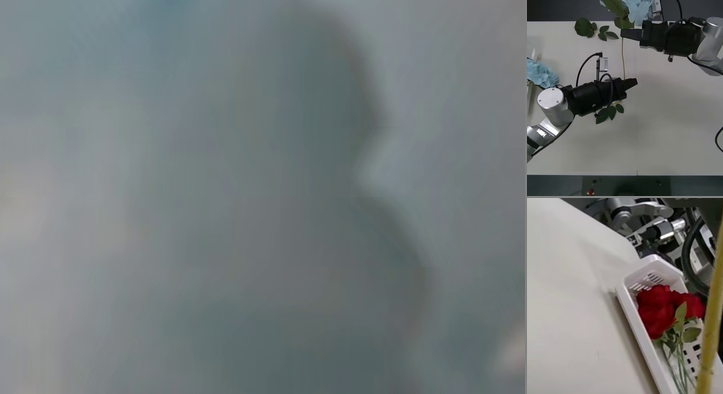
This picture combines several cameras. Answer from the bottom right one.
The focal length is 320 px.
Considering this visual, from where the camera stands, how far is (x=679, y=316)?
749mm

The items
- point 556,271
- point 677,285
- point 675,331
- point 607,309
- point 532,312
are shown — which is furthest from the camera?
point 677,285

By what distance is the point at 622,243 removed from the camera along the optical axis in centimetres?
96.9

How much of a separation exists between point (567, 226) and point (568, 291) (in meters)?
0.19

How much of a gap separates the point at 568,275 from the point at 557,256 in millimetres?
36

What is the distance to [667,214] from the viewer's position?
88.57 inches

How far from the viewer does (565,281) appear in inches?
20.75

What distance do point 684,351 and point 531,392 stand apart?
1.913 feet

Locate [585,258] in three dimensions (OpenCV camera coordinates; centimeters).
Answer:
(-7.9, -7.5, 65.1)

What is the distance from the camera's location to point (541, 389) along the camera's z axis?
0.34 m

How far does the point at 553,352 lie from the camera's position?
1.310 ft

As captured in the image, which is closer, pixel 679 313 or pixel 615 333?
pixel 615 333

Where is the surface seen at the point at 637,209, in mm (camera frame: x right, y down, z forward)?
(82, -568, 2144)

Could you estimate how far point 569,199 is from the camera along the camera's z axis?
3064 mm

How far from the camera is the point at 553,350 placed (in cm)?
40.2

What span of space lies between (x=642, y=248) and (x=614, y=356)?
1.54 metres

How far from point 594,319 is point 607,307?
8.2 cm

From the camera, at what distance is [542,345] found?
0.39 meters

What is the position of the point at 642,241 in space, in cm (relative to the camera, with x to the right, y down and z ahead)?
(11.5, -34.1, 204.4)

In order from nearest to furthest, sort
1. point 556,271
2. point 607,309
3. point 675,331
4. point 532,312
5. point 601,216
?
1. point 532,312
2. point 556,271
3. point 607,309
4. point 675,331
5. point 601,216

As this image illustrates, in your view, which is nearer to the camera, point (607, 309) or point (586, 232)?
point (607, 309)

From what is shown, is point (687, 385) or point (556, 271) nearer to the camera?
point (556, 271)

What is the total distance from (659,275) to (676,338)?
0.16 meters
